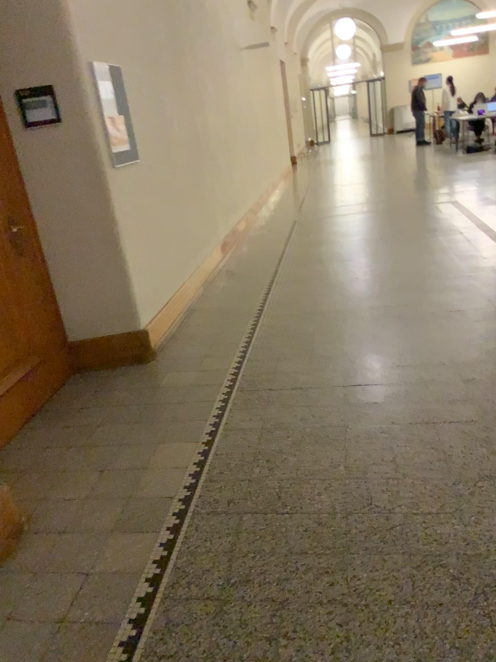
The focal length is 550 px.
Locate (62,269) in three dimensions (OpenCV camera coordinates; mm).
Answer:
(-1158, -343, 3428)

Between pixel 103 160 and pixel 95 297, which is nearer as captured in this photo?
pixel 103 160

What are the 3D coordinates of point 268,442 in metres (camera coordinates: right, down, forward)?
(0.10, 0.55, 2.54)

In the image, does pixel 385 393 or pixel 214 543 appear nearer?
pixel 214 543

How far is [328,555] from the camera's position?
1827 millimetres

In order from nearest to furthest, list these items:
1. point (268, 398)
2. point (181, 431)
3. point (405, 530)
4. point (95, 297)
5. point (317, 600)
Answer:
point (317, 600), point (405, 530), point (181, 431), point (268, 398), point (95, 297)

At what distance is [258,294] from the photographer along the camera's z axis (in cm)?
457

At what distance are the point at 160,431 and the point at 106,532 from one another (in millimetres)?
715

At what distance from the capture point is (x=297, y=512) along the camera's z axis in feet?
6.76

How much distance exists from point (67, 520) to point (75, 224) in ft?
6.00

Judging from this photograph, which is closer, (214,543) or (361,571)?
(361,571)

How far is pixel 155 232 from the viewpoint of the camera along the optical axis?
411 centimetres

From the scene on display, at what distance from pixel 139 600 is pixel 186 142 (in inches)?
161

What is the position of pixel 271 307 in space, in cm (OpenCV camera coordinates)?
(19, -12, 425)

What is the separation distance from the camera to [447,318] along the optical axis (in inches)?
141

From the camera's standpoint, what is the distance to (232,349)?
11.9 ft

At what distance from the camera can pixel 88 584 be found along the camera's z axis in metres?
1.87

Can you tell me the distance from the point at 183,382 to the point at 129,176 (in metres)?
1.47

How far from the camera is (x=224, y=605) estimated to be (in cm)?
170

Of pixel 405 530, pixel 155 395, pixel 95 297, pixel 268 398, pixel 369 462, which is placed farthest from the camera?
pixel 95 297

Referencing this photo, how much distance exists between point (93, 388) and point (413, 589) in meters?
2.27

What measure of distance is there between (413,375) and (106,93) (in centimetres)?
255

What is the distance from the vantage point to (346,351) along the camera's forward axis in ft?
10.9
